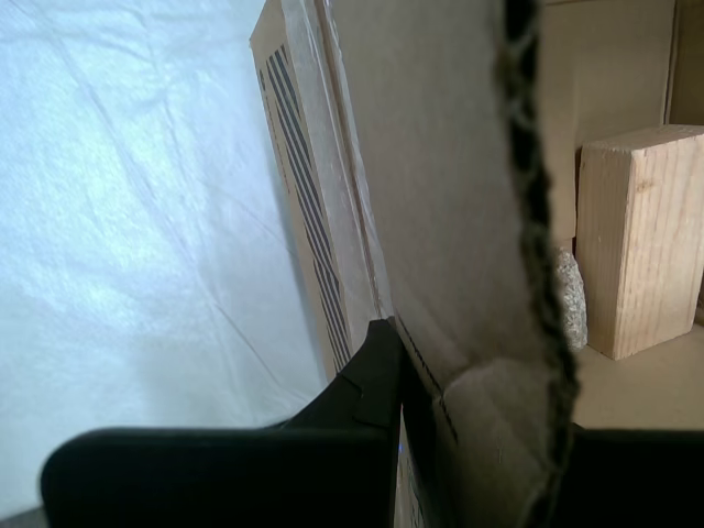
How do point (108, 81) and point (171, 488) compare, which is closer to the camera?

point (171, 488)

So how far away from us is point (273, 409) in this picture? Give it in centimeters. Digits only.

26.7

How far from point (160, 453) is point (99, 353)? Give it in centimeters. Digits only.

23.7

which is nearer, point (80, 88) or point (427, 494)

point (427, 494)

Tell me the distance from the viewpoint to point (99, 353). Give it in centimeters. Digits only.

23.2

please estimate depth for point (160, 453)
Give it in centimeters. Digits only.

3.4

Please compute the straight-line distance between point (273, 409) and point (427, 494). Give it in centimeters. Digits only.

20.2

